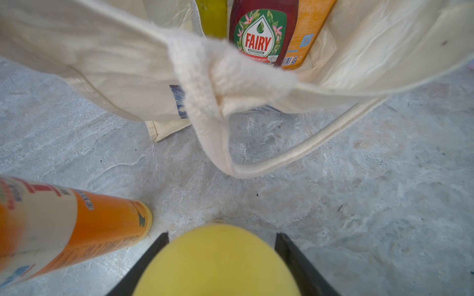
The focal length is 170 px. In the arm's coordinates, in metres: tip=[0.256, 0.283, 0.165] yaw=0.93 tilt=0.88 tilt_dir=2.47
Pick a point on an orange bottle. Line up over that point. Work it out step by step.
Orange bottle: at (61, 225)
Spot straight below the gripper: (223, 233)
Error right in the image ~ -0.100 m
Error up in the image ~ 0.007 m
Image right, in the arm's axes = (cos(yaw), sin(yaw)) = (cos(0.93), sin(0.93)) = (0.598, 0.802)
Image up, in the arm's axes = (-sin(yaw), cos(yaw)) = (-0.802, 0.598)
Move = error right * image right + error up * image up = -0.100 * (0.598, 0.802) + 0.007 * (-0.802, 0.598) = (-0.065, -0.076) m
Goal = tip + move = (0.256, 0.283) + (-0.065, -0.076) = (0.191, 0.207) m
Length of the move = sqrt((-0.065)**2 + (-0.076)**2) = 0.100 m
Lined up already (within 0.02 m)? 0.100 >= 0.02, so no
